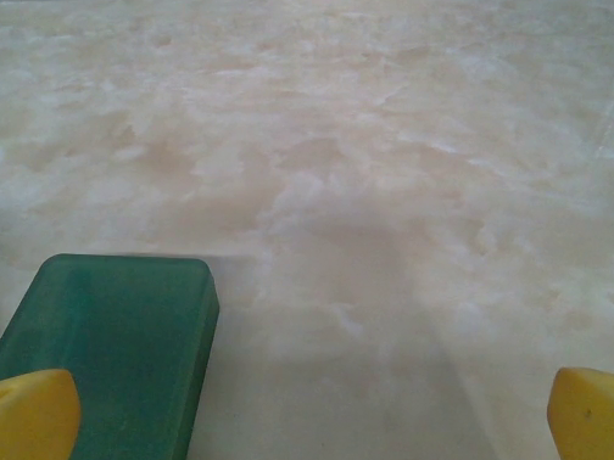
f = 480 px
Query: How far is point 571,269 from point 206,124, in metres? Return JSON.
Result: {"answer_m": 0.208}
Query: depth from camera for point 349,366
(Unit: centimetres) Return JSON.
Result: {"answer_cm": 18.2}
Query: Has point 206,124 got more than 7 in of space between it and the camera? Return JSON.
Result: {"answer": true}
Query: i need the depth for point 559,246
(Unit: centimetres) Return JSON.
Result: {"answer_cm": 21.4}
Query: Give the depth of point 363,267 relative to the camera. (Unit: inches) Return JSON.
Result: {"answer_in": 8.3}
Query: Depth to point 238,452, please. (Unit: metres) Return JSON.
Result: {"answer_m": 0.164}
